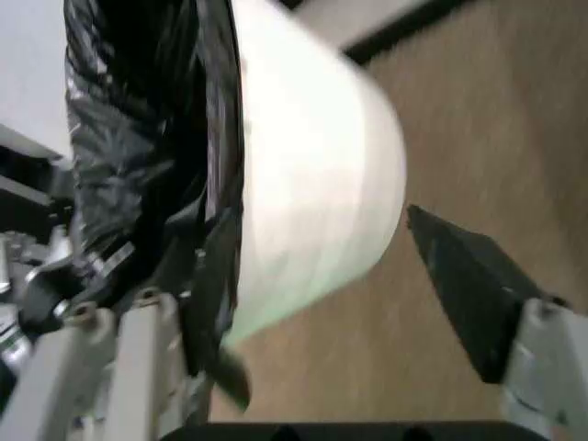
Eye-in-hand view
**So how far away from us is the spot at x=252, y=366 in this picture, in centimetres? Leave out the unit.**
60

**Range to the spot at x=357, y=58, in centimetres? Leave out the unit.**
58

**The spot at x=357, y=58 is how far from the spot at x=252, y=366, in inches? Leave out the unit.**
20

